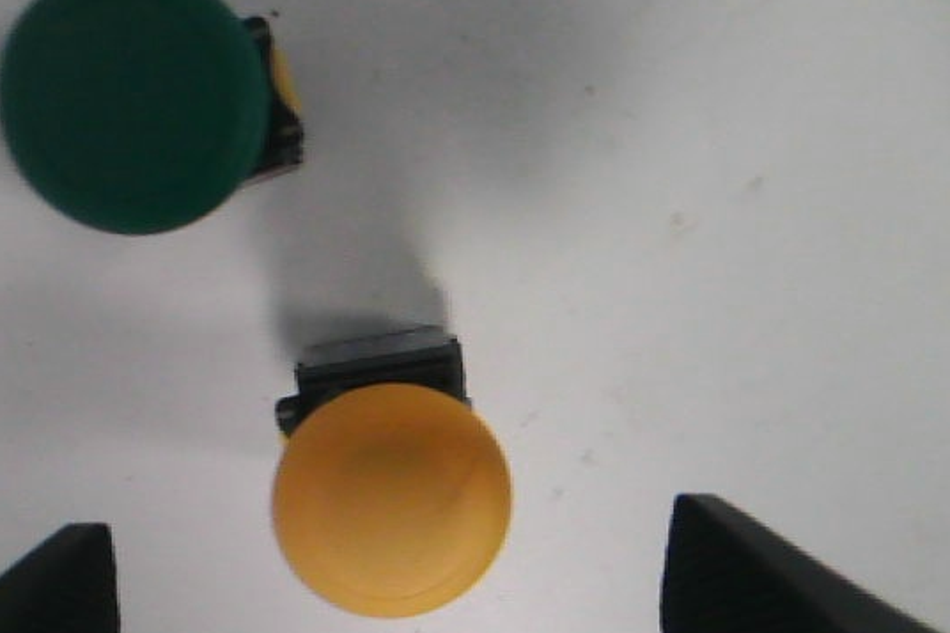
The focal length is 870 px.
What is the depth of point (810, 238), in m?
0.216
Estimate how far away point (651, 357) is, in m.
0.219
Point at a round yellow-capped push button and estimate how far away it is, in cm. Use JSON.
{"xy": [392, 495], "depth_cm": 14.3}
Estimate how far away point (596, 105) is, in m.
0.209
